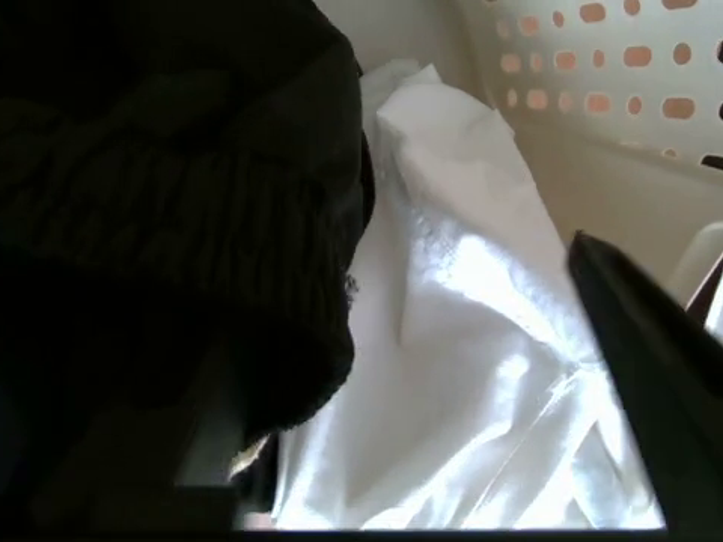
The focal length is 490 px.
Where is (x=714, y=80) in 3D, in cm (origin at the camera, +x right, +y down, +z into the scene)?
(22.8, -12.3, 30.1)

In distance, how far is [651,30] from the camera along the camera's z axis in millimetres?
327

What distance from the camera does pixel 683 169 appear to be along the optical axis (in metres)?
0.319

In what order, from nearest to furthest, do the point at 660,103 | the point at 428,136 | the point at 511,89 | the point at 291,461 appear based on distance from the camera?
the point at 291,461
the point at 428,136
the point at 660,103
the point at 511,89

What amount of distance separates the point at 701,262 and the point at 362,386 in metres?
0.232

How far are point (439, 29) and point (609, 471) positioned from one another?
390mm

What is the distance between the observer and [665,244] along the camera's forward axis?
316 millimetres

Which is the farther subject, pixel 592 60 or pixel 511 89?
pixel 511 89

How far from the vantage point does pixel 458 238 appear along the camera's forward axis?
9.52 inches

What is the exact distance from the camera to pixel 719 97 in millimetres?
299

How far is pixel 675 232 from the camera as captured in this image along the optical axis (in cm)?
31.4

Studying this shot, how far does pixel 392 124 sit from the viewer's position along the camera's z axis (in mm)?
276

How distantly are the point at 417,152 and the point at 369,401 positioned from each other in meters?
0.132

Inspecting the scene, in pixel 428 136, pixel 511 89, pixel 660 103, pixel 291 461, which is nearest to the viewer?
pixel 291 461

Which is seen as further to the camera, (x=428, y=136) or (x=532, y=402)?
(x=428, y=136)

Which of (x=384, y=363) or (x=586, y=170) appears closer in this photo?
(x=384, y=363)

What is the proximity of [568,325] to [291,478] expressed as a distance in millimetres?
146

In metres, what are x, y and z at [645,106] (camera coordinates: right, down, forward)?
(0.207, -0.120, 0.343)

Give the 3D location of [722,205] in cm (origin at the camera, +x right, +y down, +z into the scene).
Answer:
(23.0, -4.2, 29.7)

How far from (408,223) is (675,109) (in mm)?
222

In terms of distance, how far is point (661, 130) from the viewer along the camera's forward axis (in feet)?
1.094

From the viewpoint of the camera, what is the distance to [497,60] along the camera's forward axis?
449mm

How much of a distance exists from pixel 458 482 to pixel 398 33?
37.3 cm
